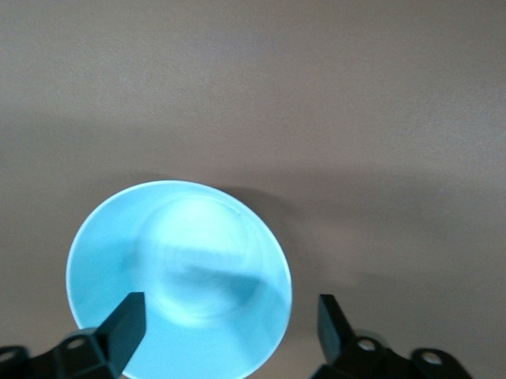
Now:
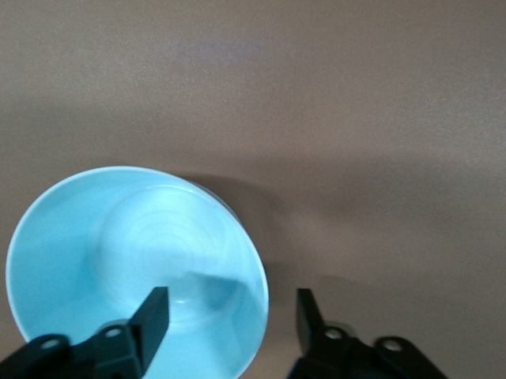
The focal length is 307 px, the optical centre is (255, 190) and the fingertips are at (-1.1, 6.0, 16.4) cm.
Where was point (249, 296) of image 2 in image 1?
[271, 294]
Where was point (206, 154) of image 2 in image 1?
[233, 168]
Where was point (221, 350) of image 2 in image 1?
[246, 342]
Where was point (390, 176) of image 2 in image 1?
[393, 188]
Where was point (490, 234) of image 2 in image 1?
[480, 237]
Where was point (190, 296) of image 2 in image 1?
[217, 293]
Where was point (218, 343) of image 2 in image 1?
[243, 336]
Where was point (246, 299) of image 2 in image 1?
[268, 296]
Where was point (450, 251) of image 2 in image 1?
[445, 253]
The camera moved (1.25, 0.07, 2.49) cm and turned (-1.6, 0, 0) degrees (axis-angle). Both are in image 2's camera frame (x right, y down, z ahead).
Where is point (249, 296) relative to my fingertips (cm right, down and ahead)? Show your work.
Same point in image 1: (271, 294)
Lens distortion: small
Without the rotation = (271, 294) rotated by (1.6, 0, 0) degrees = (271, 285)
Shift in x = 271 - 249 = 22 px
Pixels from centre = 271 - 255 = 16 px
Depth = (focal length * move right - pixels from centre * move ahead) / shift = (307 * 1.25 - 16 * 2.49) / 22 = (383.75 - 39.84) / 22 = 343.91 / 22 = 15.6 cm
Right of the camera = (x - centre x) * depth / focal length = (249 - 255) * 15.6 / 307 = -0.3 cm
Down from the camera = (y - centre y) * depth / focal length = (296 - 190) * 15.6 / 307 = 5.4 cm
Offset = (right, down, depth) - fingertips = (-0.3, 5.4, 15.6) - (-1.1, 6.0, 16.4) = (0.8, -0.6, -0.8) cm
If I closed now, would that point be between the fingertips? yes
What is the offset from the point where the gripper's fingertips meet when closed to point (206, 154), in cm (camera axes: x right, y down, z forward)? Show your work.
Same point in image 1: (233, 168)
Lens distortion: small
Without the rotation = (233, 168) rotated by (1.6, 0, 0) degrees = (233, 159)
Shift in x = 233 - 206 = 27 px
Pixels from centre = 233 - 255 = -22 px
Depth = (focal length * move right - pixels from centre * move ahead) / shift = (307 * 1.25 - (-22) * 2.49) / 27 = (383.75 - (-54.78)) / 27 = 438.53 / 27 = 16.2 cm
Right of the camera = (x - centre x) * depth / focal length = (206 - 255) * 16.2 / 307 = -2.6 cm
Down from the camera = (y - centre y) * depth / focal length = (154 - 190) * 16.2 / 307 = -1.9 cm
Offset = (right, down, depth) - fingertips = (-2.6, -1.9, 16.2) - (-1.1, 6.0, 16.4) = (-1.5, -7.9, -0.2) cm
If I closed now, would that point be between the fingertips? no
